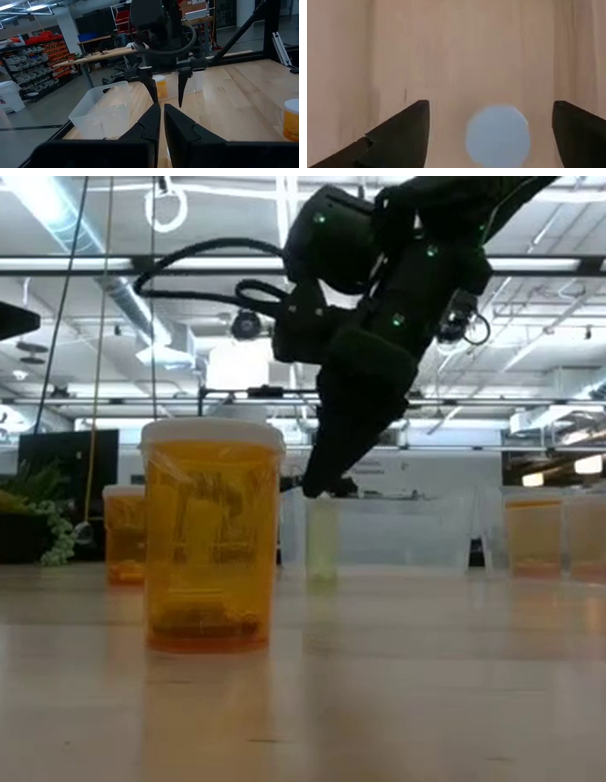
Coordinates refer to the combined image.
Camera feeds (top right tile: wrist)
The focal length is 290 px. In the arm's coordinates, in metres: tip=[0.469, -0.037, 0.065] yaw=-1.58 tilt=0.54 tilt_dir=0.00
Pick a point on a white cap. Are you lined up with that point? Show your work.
White cap: pixel (498, 139)
Where the gripper would land: (495, 111)
Error right in the picture ≈ 0.001 m
Error up in the picture ≈ -0.011 m
Picture right, in the arm's axes = (cos(yaw), sin(yaw)) = (cos(-1.58), sin(-1.58)) = (-0.009, -1.000)
Picture up, in the arm's axes = (-sin(yaw), cos(yaw)) = (1.000, -0.009)
Move = error right × picture right + error up × picture up = 0.001 × (-0.009, -1.000) + (-0.011) × (1.000, -0.009) = (-0.011, -0.001) m
New position = tip + move = (0.469, -0.037) + (-0.011, -0.001) = (0.458, -0.038) m
Distance to move = √((-0.011)² + (-0.001)²) = 0.011 m
Lined up (within 0.02 m)? 0.011 < 0.02, so yes
